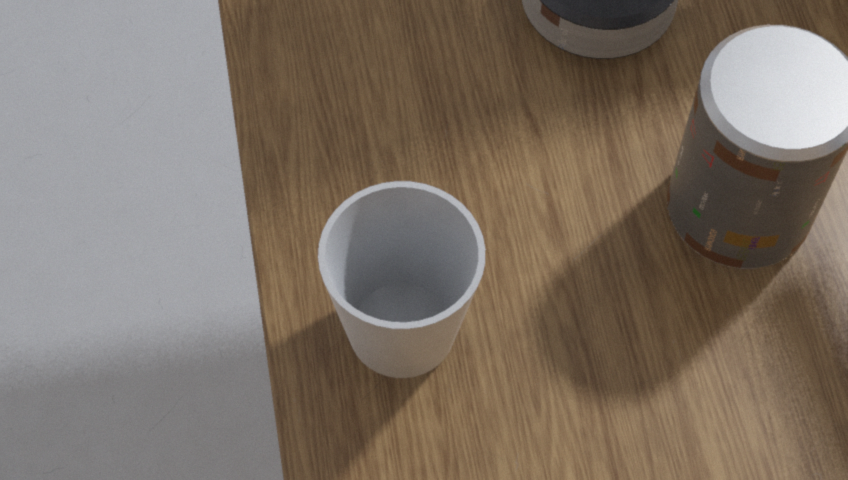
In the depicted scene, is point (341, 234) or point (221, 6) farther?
point (221, 6)

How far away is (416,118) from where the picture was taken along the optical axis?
82.1cm

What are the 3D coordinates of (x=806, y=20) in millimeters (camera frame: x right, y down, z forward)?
(209, -120, 855)

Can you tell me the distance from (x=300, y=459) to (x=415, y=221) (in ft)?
0.404

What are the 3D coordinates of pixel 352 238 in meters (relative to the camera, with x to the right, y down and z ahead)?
(-0.033, -0.001, 0.724)

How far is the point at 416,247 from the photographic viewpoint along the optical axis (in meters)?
0.745

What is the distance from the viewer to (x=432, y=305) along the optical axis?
764mm

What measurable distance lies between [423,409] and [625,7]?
23.8 centimetres

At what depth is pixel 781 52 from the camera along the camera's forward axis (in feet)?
2.328

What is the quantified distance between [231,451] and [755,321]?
31.14 inches

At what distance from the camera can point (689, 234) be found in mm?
774

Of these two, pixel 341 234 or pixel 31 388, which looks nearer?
pixel 341 234

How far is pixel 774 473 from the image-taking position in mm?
729

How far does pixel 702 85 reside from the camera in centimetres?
70.4

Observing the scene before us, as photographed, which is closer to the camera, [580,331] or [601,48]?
[580,331]

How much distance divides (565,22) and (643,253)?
13.0 cm

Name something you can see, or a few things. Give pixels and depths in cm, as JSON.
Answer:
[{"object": "cup", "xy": [401, 273], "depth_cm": 76.3}]

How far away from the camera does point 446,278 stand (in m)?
0.748
